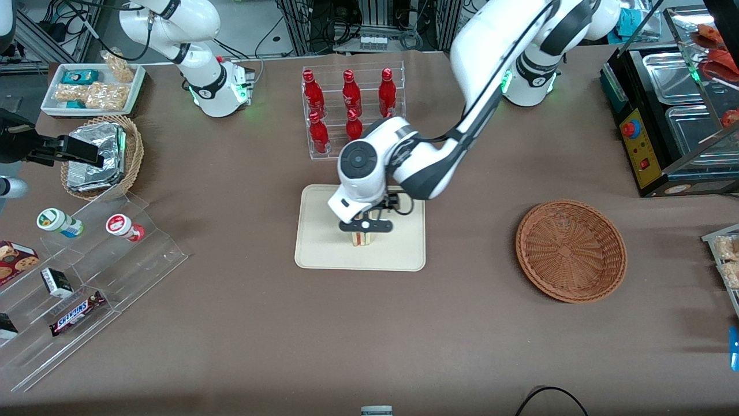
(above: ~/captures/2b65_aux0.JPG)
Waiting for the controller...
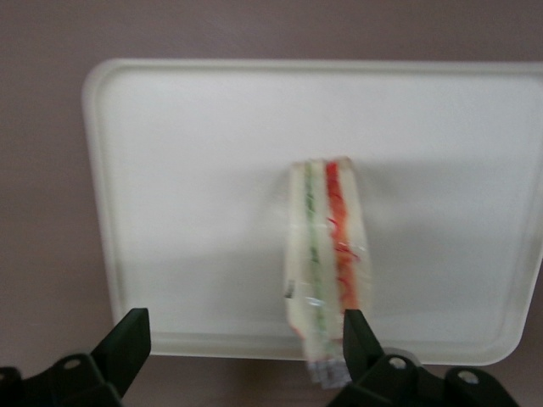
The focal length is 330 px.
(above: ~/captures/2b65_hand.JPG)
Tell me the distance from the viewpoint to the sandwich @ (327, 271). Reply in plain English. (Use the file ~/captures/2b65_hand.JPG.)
Maybe 210 mm.
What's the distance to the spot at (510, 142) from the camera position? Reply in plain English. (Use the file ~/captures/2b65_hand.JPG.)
The spot at (510, 142) sits about 261 mm away.
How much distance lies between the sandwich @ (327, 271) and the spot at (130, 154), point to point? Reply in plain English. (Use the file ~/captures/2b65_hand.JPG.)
Best guess: 189 mm.
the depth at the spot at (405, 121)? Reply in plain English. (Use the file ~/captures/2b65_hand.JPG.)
Approximately 260 mm.
